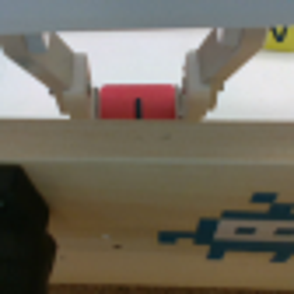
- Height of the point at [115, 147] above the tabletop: 65 millimetres
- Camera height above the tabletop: 159 millimetres
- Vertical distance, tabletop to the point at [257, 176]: 56 millimetres
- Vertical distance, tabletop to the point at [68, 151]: 65 millimetres
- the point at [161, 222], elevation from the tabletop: 17 millimetres
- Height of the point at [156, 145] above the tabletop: 65 millimetres
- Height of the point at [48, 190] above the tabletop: 45 millimetres
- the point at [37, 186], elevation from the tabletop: 48 millimetres
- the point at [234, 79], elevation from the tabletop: 0 millimetres
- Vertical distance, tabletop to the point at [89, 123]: 65 millimetres
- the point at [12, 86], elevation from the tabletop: 0 millimetres
